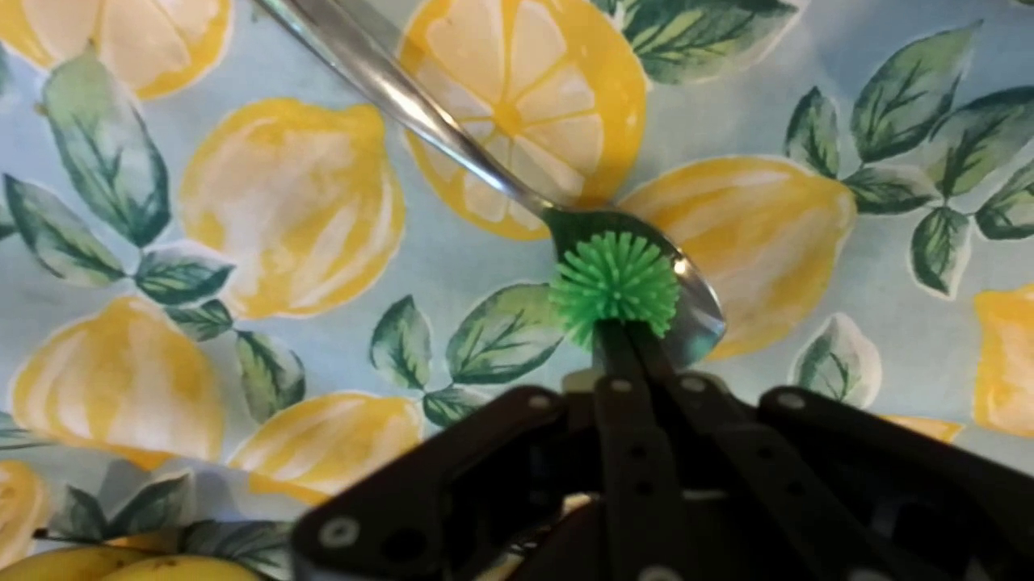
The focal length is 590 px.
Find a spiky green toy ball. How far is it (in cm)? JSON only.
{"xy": [615, 283], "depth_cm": 16.9}
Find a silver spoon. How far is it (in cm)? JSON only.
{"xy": [695, 332], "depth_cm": 18.3}
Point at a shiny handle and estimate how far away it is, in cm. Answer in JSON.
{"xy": [325, 33], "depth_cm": 17.0}
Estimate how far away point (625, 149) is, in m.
0.186
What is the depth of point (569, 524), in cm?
9.1
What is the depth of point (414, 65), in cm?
17.6
